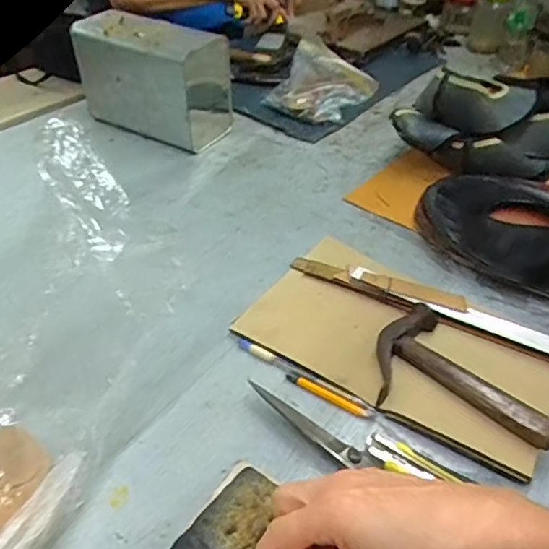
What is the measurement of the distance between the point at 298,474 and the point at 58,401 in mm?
222

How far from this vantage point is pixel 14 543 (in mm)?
341

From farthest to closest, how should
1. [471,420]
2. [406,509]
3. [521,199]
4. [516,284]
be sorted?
[521,199]
[516,284]
[471,420]
[406,509]

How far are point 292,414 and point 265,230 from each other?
0.973 ft

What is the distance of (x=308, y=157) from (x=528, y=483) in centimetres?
57.9

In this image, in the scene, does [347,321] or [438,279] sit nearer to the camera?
[347,321]

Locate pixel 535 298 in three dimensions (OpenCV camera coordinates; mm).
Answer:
(294, 27, 606)

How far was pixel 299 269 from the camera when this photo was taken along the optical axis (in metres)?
0.62

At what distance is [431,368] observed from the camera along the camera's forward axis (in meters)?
0.50

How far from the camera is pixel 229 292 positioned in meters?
0.60

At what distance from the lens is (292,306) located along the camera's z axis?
1.893 ft

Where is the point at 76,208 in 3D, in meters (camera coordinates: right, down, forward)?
(-0.131, -0.044, 0.355)

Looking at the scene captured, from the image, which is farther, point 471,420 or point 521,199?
point 521,199

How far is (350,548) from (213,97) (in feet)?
2.42

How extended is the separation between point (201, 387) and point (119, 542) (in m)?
0.15

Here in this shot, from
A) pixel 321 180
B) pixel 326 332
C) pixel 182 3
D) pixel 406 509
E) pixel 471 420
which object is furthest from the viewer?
pixel 182 3

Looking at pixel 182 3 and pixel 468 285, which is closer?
pixel 468 285

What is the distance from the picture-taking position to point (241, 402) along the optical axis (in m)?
0.50

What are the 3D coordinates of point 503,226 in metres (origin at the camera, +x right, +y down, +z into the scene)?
(0.267, -0.056, 0.628)

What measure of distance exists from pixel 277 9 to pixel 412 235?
0.79 meters

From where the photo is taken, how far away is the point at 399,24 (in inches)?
59.99

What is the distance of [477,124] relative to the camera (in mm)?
883

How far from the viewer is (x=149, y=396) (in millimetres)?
490
